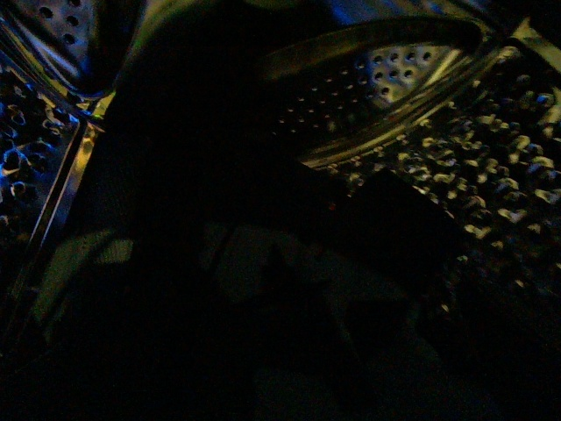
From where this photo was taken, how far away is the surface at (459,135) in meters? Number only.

0.374

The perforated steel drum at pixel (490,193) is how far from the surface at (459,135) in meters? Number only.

0.089

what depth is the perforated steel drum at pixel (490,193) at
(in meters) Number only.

0.314

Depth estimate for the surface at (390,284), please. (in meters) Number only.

0.262

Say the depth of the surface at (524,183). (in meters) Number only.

0.296

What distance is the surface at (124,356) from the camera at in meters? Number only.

0.074

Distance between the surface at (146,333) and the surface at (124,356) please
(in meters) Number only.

0.010

